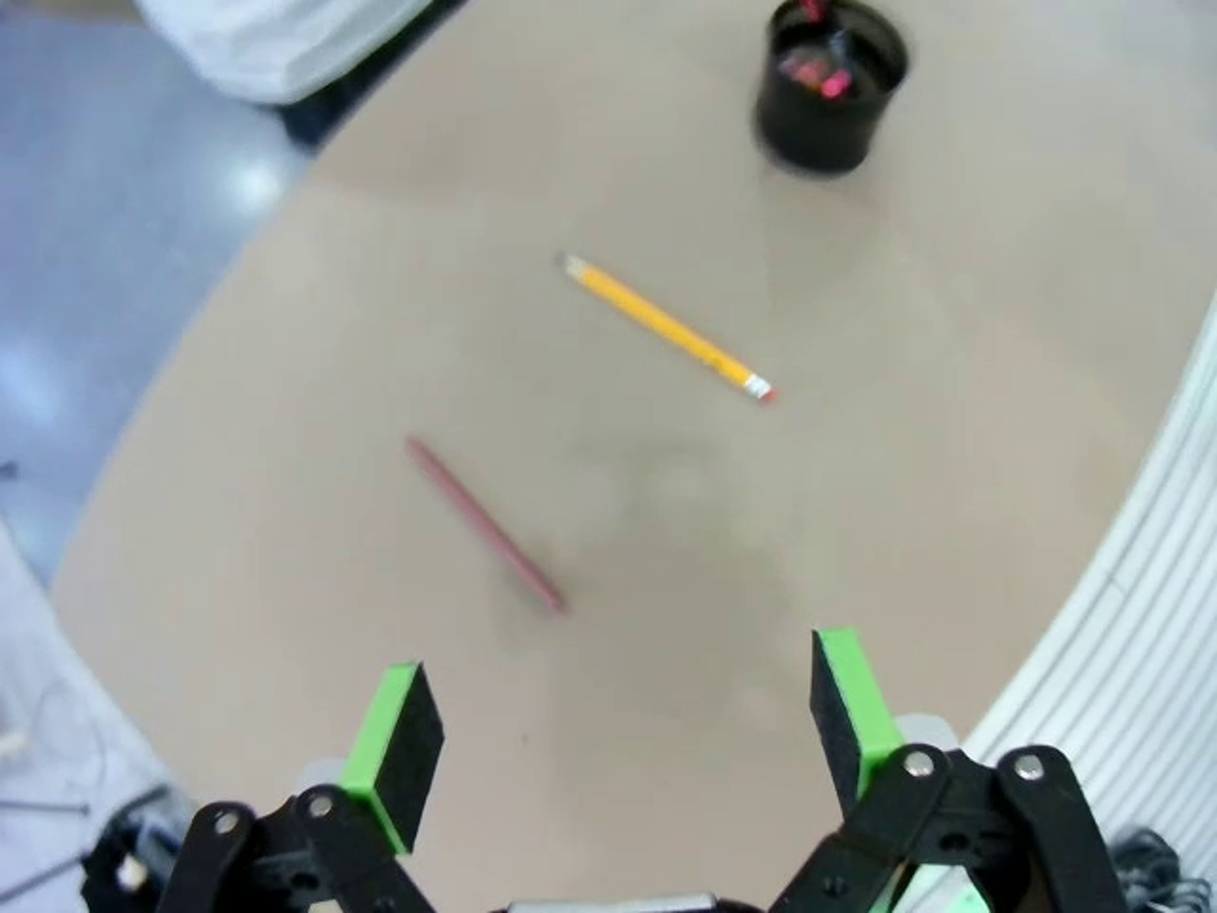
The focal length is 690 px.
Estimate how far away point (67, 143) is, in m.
1.574
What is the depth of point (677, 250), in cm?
41.7
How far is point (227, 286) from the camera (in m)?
0.446
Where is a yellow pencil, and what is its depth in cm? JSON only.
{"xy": [580, 271], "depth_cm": 41.8}
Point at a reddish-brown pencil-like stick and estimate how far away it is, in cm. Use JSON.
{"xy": [421, 451], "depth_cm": 42.0}
